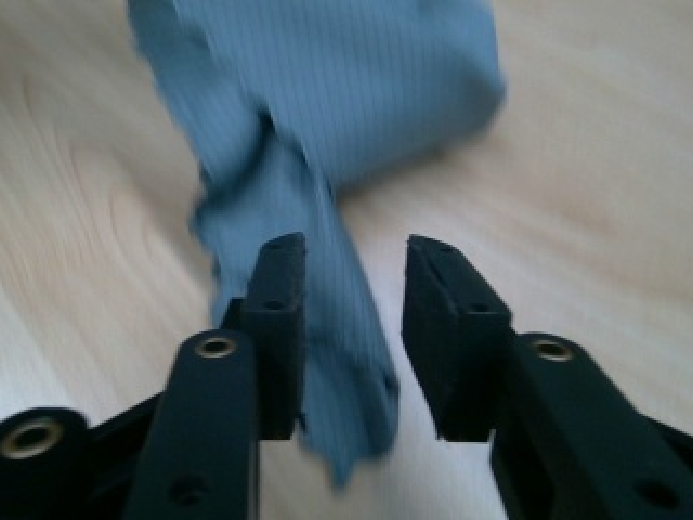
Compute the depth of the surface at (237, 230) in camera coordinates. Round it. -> 13 cm.
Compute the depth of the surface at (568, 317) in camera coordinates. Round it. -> 15 cm.
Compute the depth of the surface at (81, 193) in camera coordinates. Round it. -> 16 cm.
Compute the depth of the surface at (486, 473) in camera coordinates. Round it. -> 13 cm.
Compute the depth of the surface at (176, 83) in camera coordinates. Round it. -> 13 cm.
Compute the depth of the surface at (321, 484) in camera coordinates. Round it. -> 12 cm.
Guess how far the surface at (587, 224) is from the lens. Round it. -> 17 cm.
